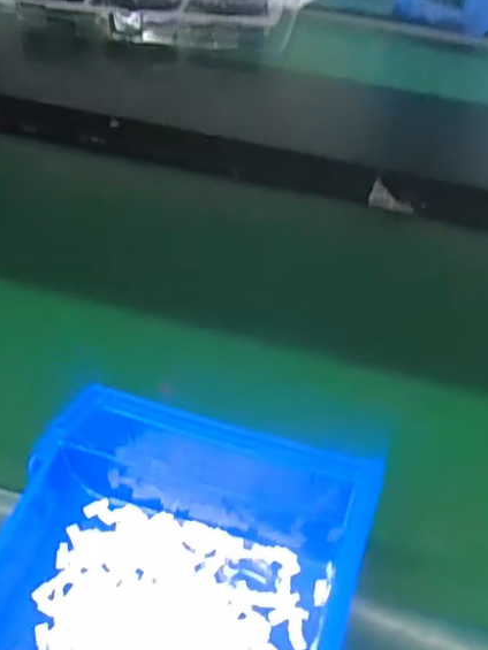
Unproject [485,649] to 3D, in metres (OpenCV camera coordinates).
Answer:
(0.097, 0.131, 0.265)

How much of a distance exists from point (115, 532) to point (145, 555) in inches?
0.69

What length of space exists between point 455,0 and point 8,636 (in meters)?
0.69

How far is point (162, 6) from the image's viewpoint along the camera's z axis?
707mm

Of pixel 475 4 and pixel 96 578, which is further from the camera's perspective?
pixel 475 4

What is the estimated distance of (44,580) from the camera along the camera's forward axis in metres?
0.28

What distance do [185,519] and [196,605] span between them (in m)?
0.04

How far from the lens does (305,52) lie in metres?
0.74

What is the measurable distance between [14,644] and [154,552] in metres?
0.06

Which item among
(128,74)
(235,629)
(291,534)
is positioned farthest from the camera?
(128,74)

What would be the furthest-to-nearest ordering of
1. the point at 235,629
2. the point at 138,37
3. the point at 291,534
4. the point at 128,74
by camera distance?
the point at 128,74
the point at 138,37
the point at 291,534
the point at 235,629

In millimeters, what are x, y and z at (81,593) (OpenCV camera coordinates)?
(-67, 110, 278)

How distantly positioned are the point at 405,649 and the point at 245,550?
76 mm

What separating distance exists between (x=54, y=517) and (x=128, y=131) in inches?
14.00

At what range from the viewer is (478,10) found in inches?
27.50

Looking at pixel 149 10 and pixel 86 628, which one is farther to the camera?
pixel 149 10

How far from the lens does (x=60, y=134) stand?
548 millimetres

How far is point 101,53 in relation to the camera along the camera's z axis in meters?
0.72

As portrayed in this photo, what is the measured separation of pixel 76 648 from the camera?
26.3cm

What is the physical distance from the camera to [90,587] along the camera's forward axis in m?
0.28

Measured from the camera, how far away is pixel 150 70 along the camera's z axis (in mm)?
738

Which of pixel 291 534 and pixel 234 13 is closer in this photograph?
pixel 291 534

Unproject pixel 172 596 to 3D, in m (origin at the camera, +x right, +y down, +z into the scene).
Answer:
(-0.030, 0.112, 0.277)
